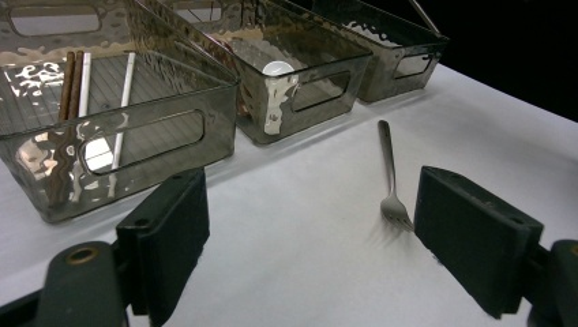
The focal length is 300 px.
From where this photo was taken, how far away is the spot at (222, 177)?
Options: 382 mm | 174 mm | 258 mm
258 mm
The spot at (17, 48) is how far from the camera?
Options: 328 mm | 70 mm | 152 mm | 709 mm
328 mm
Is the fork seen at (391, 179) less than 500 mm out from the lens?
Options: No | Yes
Yes
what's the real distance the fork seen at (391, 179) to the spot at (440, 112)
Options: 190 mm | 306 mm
190 mm
